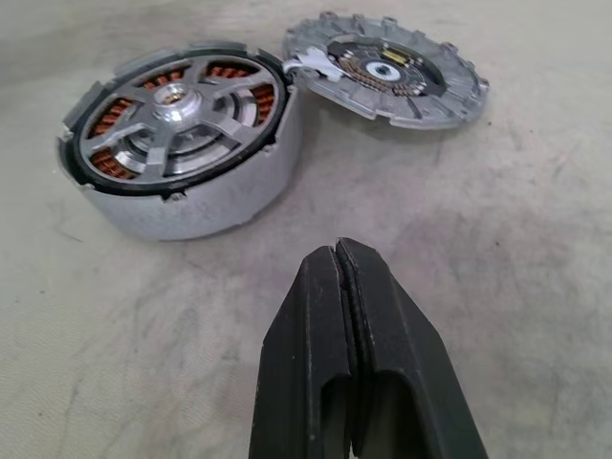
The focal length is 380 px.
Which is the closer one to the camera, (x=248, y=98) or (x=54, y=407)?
(x=54, y=407)

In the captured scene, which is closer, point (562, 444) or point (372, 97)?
point (562, 444)

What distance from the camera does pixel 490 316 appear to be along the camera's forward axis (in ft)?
0.351

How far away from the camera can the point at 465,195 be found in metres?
0.132

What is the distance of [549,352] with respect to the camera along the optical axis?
0.327ft

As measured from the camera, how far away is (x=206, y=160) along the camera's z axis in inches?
4.86

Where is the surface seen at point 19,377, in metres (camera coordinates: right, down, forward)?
(-0.081, 0.042, 0.107)

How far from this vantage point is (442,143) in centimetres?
14.8

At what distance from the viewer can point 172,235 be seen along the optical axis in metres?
0.127

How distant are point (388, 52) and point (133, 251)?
0.454 feet

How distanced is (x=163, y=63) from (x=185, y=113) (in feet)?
0.146

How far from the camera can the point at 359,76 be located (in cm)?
15.3

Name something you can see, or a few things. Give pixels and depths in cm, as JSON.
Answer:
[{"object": "lid", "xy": [387, 73], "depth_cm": 15.9}, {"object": "spoked rotor", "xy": [176, 122], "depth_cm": 13.4}, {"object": "motor housing", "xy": [182, 152], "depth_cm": 12.7}]

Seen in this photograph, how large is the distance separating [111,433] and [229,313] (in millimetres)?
43

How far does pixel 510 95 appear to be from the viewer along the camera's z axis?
0.161 meters

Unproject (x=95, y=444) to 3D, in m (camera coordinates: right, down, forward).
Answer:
(-0.053, 0.055, 0.096)

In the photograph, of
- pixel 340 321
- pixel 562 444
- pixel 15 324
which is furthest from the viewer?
pixel 15 324

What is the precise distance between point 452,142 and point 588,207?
51 mm
